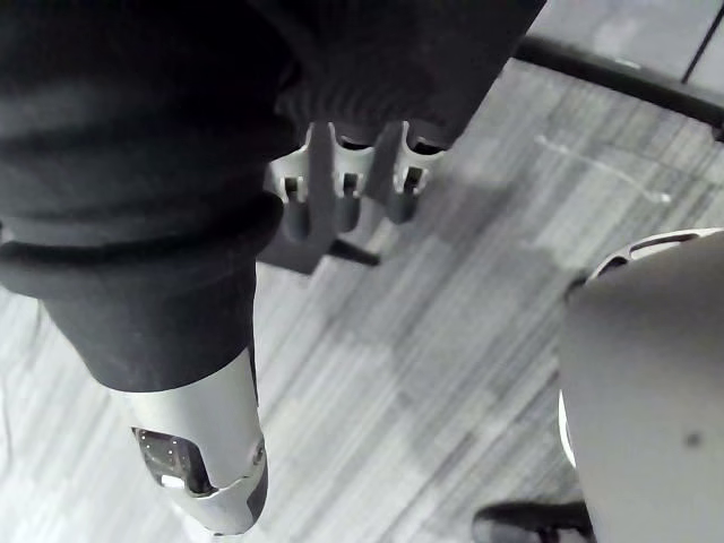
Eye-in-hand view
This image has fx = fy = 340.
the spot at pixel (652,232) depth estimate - 0.482 meters
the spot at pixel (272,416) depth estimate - 0.775 meters
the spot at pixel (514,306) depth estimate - 0.564 meters
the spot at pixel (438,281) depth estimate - 0.629 meters
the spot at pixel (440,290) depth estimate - 0.625 meters
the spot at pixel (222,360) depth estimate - 0.065 meters
